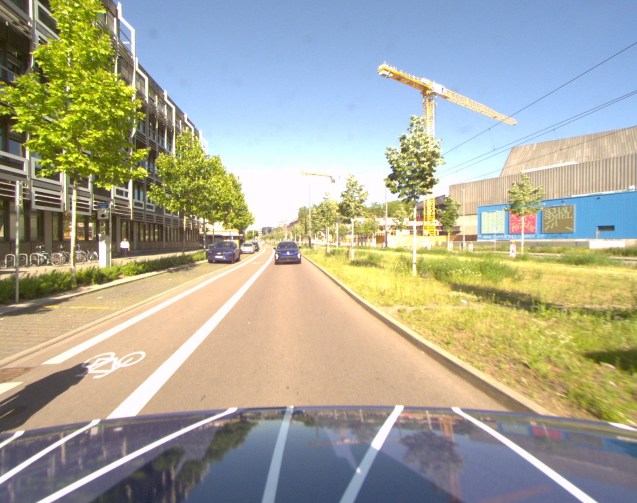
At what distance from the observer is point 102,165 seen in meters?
10.1

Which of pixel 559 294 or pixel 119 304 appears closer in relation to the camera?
pixel 119 304

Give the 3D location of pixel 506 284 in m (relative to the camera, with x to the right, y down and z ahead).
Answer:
(5.90, 1.04, 10.88)

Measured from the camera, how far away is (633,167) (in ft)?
212

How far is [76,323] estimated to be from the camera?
656 centimetres

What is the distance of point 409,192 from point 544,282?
214 inches

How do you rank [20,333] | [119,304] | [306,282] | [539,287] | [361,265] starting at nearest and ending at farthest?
1. [20,333]
2. [119,304]
3. [539,287]
4. [306,282]
5. [361,265]

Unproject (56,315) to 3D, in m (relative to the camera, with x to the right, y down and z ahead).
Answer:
(-6.19, 1.51, 7.12)

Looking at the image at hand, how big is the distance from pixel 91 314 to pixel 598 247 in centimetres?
4414

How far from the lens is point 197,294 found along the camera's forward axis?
33.7ft

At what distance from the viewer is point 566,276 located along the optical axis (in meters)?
13.3

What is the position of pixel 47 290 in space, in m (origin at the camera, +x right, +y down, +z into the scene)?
(-7.63, 1.10, 8.43)

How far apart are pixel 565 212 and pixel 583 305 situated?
58907mm

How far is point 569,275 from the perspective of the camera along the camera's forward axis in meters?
13.7

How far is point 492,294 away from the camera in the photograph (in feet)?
30.2

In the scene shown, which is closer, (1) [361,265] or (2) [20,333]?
(2) [20,333]

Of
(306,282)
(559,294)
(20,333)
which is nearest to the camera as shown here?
(20,333)

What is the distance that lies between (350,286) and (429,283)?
8.46ft

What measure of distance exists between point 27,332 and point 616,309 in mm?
12228

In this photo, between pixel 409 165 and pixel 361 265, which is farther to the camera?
pixel 361 265

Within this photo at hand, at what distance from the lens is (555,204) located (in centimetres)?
5722

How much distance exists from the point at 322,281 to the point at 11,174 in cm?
1667

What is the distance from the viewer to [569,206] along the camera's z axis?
5557cm
